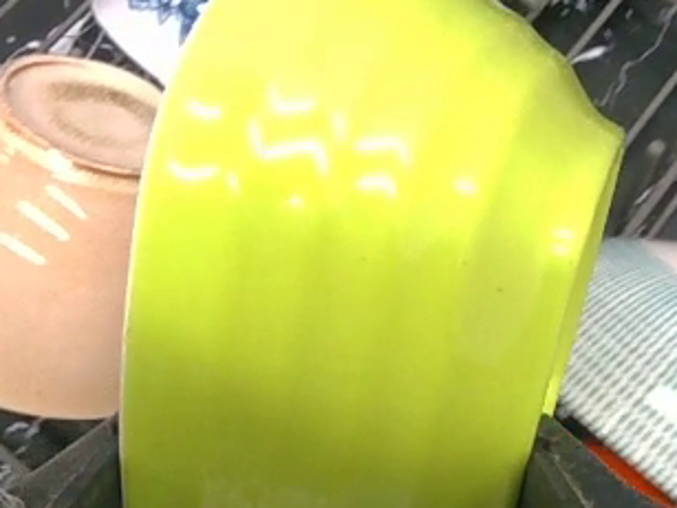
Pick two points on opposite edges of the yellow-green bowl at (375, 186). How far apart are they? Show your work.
Real span ≈ 5.3 cm
Opposite edges: (136, 233), (569, 337)
Span in the image = sqrt((569 - 136)^2 + (337 - 233)^2) = 445 px
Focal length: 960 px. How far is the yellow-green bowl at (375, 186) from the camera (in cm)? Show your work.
Distance from the camera = focal length * real span / span in the image = 960 * 5.3 / 445 = 11.4 cm
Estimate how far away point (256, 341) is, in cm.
10.8
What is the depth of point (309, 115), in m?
0.11
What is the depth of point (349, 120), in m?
0.11
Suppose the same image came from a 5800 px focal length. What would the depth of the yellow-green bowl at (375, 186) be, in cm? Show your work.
Distance from the camera = focal length * real span / span in the image = 5800 * 5.3 / 445 = 69.1 cm
